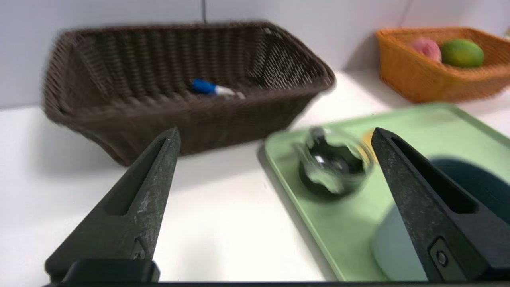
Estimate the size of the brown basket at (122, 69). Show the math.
Actual size ≈ 28.1 cm
Edge pixels: (44, 99), (329, 87)
Apparent size = sqrt((329 - 44)^2 + (99 - 87)^2) = 285 px
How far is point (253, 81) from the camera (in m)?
0.440
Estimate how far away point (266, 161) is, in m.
0.327
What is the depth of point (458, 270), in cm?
6.8
